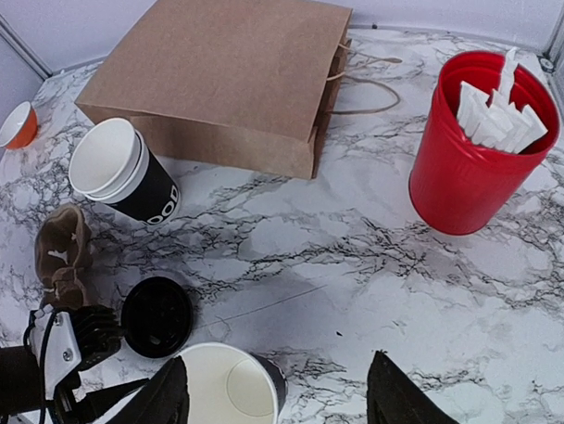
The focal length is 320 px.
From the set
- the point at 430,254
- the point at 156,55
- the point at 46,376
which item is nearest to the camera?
the point at 46,376

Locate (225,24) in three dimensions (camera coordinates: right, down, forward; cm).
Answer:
(-7.5, -25.1, 37.5)

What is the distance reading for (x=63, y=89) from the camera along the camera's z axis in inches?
23.27

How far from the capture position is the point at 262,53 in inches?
13.36

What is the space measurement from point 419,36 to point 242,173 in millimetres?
360

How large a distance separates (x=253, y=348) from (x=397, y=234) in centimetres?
18.8

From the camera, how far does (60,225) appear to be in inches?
14.99

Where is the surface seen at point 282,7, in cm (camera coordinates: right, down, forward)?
(0.2, -28.1, 38.1)

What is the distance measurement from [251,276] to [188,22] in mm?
354

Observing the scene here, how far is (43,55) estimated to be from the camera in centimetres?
61.6

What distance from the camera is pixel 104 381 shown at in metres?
0.31

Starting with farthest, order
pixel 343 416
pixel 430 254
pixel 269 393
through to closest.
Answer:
1. pixel 430 254
2. pixel 269 393
3. pixel 343 416

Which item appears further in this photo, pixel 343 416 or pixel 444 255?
pixel 444 255

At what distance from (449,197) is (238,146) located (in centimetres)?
21.8

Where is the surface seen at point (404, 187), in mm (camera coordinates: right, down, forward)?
(136, -27, 337)

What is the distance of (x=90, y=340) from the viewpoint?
0.547ft

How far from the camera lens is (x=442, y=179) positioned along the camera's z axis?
0.795 ft

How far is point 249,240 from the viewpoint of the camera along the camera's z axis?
348 millimetres

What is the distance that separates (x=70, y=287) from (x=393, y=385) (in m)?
0.39

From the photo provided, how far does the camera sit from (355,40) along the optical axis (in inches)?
17.62

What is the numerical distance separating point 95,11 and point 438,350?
0.80 meters

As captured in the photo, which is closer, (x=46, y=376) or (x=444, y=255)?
(x=46, y=376)

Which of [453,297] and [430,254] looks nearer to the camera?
[453,297]
